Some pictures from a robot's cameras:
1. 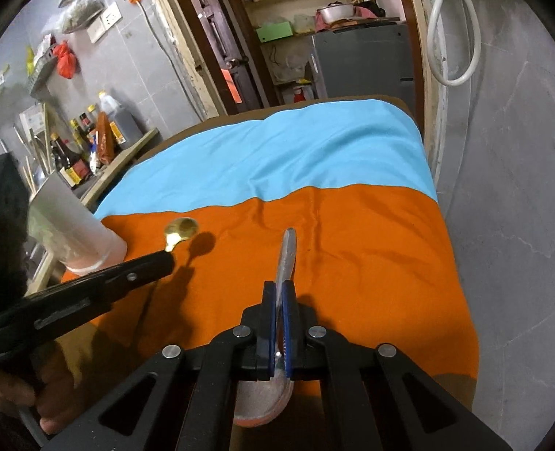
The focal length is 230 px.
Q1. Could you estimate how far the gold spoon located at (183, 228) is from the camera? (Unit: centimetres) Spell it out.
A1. Seventeen centimetres.

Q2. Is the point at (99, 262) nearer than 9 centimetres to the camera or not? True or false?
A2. False.

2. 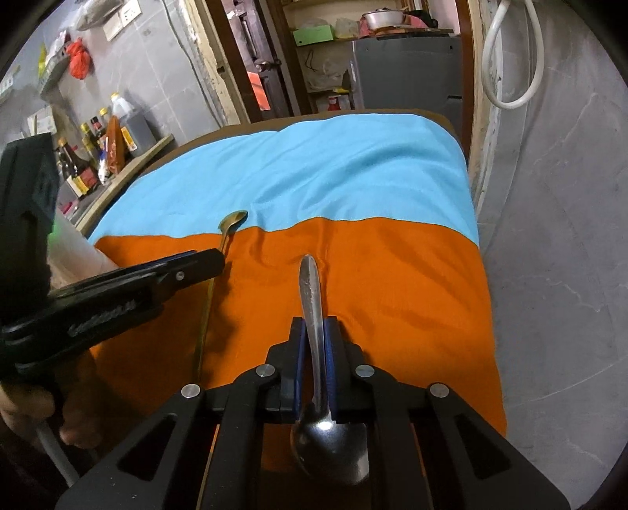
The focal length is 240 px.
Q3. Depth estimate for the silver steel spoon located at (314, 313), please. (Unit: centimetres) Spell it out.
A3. Twelve centimetres.

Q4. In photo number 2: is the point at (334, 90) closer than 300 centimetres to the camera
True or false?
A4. True.

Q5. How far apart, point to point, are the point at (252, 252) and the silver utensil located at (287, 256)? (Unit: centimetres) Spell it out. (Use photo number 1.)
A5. Three centimetres.

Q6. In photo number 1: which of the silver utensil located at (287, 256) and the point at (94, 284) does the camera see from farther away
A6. The silver utensil located at (287, 256).

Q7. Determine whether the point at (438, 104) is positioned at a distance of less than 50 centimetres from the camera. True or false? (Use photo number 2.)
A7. False.

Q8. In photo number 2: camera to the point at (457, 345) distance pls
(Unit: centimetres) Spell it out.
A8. Ten centimetres.

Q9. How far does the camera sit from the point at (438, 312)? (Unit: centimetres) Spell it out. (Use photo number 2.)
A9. Eleven centimetres.

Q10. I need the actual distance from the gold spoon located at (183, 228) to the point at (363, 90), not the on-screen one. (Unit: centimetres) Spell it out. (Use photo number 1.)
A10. Ninety-eight centimetres.

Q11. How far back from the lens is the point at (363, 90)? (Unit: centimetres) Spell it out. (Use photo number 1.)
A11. Eighty-one centimetres.

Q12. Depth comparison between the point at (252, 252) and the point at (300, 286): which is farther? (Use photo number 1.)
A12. The point at (252, 252).

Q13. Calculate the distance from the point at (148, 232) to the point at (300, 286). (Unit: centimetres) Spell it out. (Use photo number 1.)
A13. Nineteen centimetres.

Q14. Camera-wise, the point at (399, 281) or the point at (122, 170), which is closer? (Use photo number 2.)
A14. The point at (399, 281).

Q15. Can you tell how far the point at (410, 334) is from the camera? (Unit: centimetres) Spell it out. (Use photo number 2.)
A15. Eleven centimetres.

